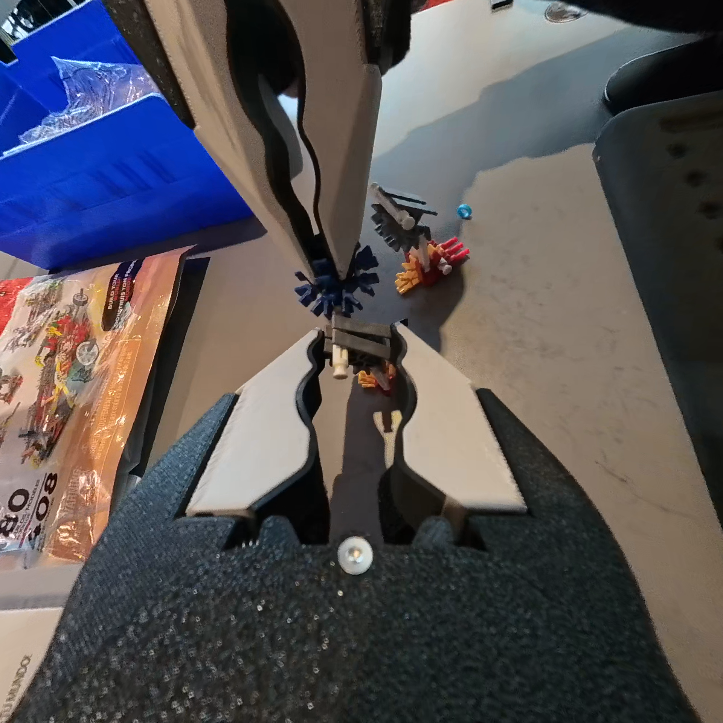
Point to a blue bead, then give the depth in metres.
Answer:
[464, 212], 0.208 metres

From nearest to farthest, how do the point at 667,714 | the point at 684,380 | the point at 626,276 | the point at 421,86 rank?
the point at 667,714, the point at 684,380, the point at 626,276, the point at 421,86

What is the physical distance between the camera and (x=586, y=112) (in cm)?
21.4

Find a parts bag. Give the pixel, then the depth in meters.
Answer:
(78, 371), 0.252 meters

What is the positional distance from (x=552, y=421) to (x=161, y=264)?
0.298 metres

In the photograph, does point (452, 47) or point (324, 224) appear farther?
point (452, 47)

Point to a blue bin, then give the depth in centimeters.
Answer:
(98,188), 23.5 centimeters

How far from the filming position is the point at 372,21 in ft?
0.265

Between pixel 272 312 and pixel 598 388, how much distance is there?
21.0 centimetres

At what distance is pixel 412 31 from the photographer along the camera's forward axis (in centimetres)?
30.3

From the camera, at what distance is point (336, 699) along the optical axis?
38 millimetres

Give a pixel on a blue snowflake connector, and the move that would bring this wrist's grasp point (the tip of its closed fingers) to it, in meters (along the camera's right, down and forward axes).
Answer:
(336, 289), offset (-0.010, -0.014, -0.026)

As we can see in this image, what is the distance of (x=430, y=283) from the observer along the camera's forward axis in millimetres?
196

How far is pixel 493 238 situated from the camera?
201mm

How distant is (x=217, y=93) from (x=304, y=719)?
0.474ft

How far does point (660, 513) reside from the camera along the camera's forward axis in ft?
0.435

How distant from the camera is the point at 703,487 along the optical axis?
0.132m

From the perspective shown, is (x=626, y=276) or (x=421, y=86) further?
(x=421, y=86)

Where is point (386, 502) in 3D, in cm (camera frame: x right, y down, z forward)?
(1.3, 7.6, 16.4)

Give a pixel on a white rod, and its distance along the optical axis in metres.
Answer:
(339,362), 0.120 metres

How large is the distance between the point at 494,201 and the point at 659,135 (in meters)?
0.087

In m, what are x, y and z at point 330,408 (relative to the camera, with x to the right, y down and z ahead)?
(-0.019, 0.029, 0.191)
